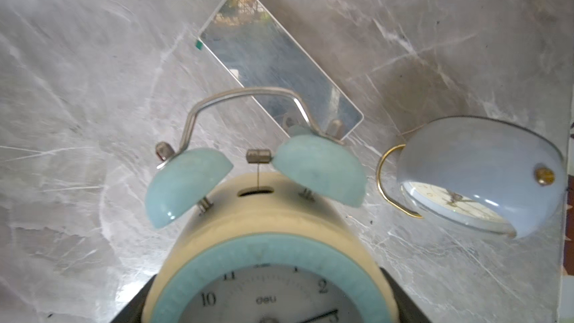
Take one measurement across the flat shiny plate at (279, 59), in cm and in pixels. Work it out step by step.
Actual size ≈ 16.3 cm
Opposite edges: (214, 11), (355, 128)
Size in the image = √((355 − 214)² + (128 − 11)²) = 183 px
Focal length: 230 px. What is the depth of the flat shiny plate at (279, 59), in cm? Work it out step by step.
Depth = focal length × actual size / size in the image = 230 × 16.3 / 183 = 20.5 cm
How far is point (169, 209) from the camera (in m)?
0.085
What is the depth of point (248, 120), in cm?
23.0
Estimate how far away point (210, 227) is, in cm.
7.1
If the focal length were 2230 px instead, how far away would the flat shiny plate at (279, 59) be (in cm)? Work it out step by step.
Depth = focal length × actual size / size in the image = 2230 × 16.3 / 183 = 198.6 cm
